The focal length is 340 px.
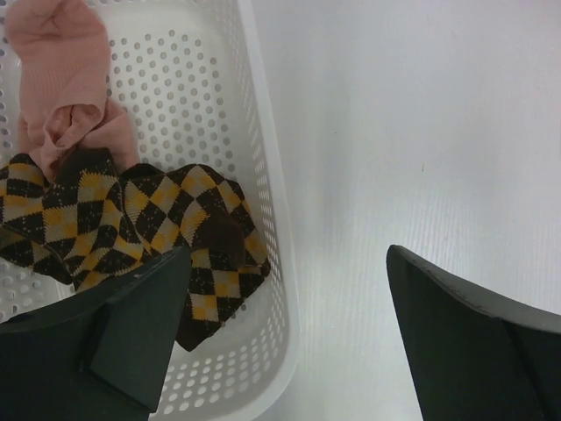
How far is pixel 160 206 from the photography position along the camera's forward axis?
0.27m

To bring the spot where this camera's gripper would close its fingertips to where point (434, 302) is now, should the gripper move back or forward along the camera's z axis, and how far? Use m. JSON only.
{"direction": "back", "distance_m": 0.049}

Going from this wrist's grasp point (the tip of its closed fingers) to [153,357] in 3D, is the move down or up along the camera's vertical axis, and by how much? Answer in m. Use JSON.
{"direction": "down", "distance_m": 0.028}

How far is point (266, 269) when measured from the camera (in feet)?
0.97

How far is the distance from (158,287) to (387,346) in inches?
10.55

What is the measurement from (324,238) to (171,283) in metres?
0.20

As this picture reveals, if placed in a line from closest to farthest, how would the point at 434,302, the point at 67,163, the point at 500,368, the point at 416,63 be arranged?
the point at 500,368 → the point at 434,302 → the point at 67,163 → the point at 416,63

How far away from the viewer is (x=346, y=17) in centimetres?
30.7

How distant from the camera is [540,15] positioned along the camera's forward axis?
309mm

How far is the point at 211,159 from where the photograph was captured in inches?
11.96

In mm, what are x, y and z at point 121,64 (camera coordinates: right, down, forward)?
(-144, -129, 300)

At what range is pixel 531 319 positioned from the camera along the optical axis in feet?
0.23

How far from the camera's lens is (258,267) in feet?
0.99

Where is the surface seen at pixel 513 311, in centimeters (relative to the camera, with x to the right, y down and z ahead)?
(5.2, 2.3, 7.7)

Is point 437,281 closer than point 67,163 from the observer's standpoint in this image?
Yes

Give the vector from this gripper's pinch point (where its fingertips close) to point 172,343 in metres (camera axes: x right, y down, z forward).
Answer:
(-0.043, 0.031, -0.021)

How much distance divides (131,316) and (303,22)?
0.30m

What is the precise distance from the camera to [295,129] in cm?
31.0

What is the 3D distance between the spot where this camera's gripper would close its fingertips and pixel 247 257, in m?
0.14

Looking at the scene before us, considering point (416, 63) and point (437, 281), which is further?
point (416, 63)

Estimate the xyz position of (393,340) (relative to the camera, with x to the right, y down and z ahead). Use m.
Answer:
(0.101, 0.122, 0.319)

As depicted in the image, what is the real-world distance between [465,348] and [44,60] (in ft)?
1.17

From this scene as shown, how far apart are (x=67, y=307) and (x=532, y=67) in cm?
39.3

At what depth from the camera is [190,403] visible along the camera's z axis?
10.02 inches

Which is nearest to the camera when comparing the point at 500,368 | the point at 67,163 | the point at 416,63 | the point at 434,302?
the point at 500,368

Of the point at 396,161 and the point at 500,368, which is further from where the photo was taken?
the point at 396,161

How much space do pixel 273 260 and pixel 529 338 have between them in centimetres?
20.5
